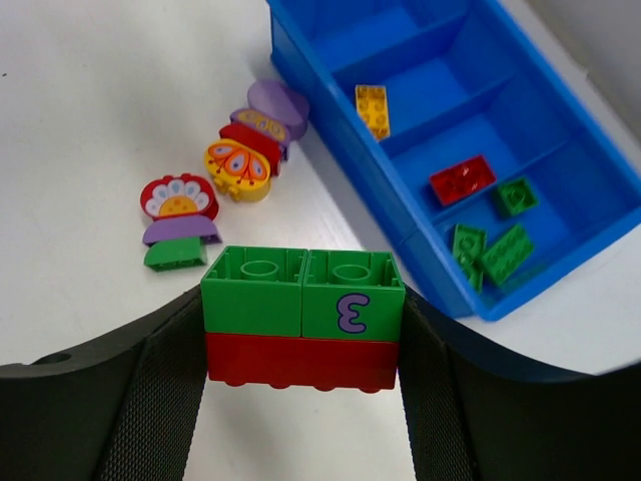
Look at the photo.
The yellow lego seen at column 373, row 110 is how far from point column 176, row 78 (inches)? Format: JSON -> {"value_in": 8.2}
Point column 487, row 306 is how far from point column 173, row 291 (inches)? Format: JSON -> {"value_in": 11.1}
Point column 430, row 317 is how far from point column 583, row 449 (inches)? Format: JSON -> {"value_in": 2.4}
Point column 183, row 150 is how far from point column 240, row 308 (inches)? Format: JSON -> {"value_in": 12.3}
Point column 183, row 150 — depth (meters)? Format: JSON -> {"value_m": 0.390}
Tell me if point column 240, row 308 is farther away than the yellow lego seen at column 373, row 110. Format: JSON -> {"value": false}
